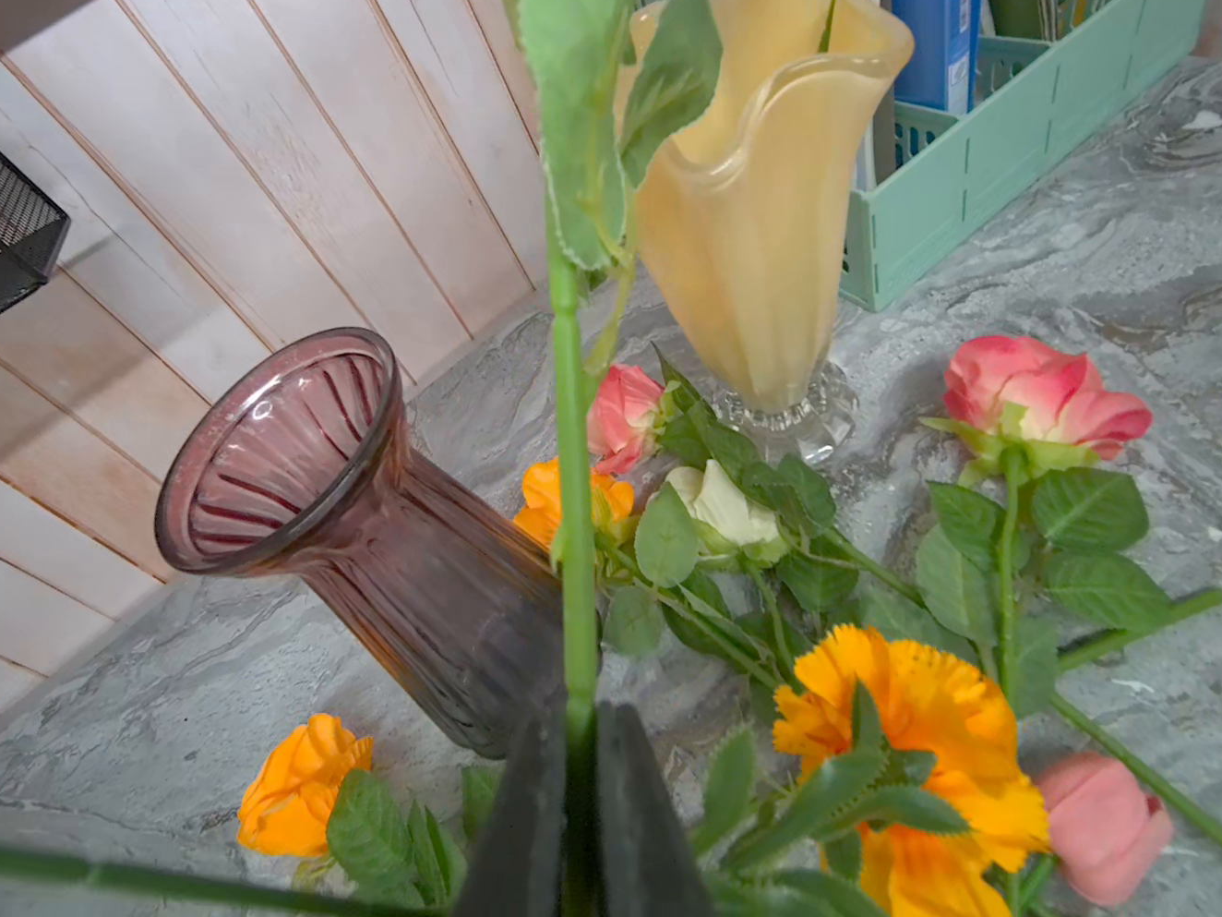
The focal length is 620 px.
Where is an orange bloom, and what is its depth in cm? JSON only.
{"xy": [291, 800], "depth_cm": 30.5}
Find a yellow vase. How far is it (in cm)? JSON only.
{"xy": [752, 176], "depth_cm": 20.9}
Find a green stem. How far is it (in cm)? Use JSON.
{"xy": [1072, 716], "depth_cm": 25.0}
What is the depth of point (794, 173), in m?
0.225
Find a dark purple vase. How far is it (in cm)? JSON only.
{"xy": [352, 481], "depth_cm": 18.7}
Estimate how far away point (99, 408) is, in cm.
46.8
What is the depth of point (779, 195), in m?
0.228
